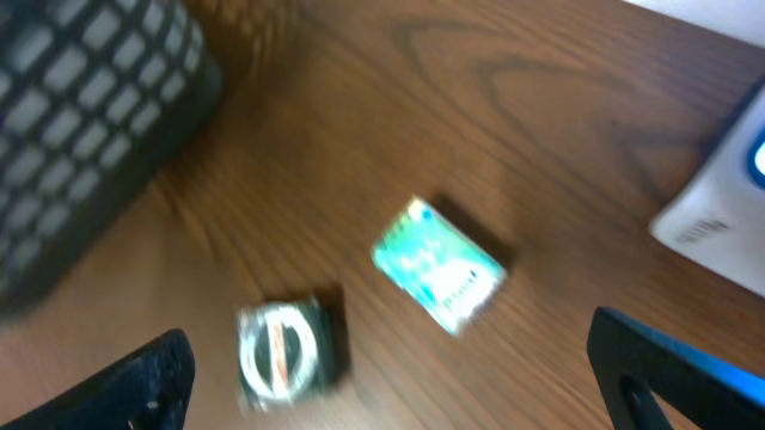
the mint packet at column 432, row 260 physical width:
4.9 centimeters.
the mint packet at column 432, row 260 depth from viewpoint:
23.7 centimeters.
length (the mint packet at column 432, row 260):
7.4 centimeters.
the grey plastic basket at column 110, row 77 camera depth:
26.9 centimeters.
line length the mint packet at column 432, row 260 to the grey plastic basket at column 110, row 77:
25.5 centimeters.
